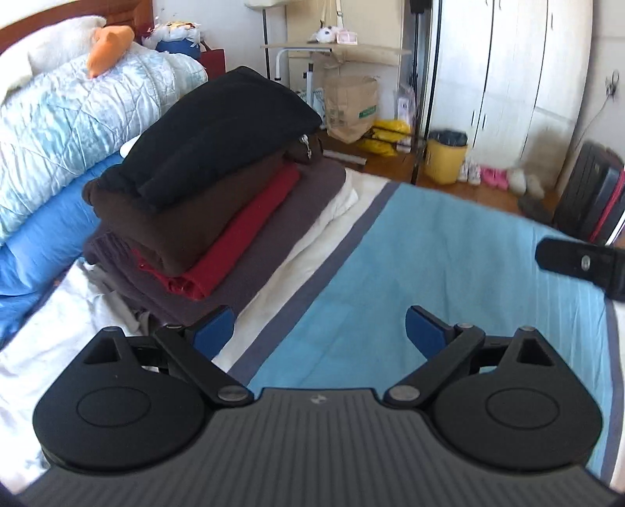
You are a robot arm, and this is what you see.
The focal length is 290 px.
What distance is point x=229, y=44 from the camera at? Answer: approx. 124.4 centimeters
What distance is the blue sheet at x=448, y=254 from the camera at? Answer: approx. 43.1 centimeters
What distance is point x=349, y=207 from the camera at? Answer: approx. 51.6 centimeters
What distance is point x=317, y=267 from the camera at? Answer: approx. 41.0 centimeters
